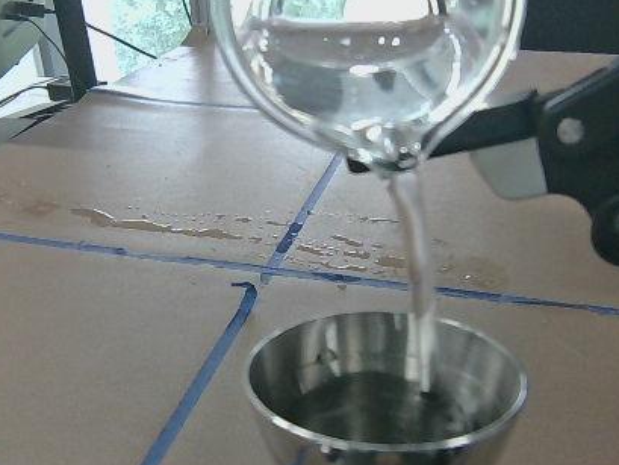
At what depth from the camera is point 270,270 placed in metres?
0.578

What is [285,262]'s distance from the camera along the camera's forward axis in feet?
1.928

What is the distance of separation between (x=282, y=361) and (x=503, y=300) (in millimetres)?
374

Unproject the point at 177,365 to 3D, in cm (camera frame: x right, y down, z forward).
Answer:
(-8.8, 8.9, 47.0)

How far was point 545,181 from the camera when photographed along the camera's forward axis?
0.463 feet

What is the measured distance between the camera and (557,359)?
1.530 feet

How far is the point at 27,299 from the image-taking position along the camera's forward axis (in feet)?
1.799

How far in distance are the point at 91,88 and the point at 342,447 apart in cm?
105.5

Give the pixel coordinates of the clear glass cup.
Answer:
[370,12]

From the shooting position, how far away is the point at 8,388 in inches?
17.86

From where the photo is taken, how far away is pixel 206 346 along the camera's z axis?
49.0 cm

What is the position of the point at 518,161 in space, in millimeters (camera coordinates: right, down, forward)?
(43, -15, 144)

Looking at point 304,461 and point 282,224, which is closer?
point 304,461

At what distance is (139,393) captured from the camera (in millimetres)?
446

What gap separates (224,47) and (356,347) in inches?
3.71

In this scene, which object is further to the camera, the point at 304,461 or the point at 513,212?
the point at 513,212

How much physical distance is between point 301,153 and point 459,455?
663 millimetres

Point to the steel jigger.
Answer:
[383, 435]

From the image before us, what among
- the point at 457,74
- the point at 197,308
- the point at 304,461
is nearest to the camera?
the point at 457,74
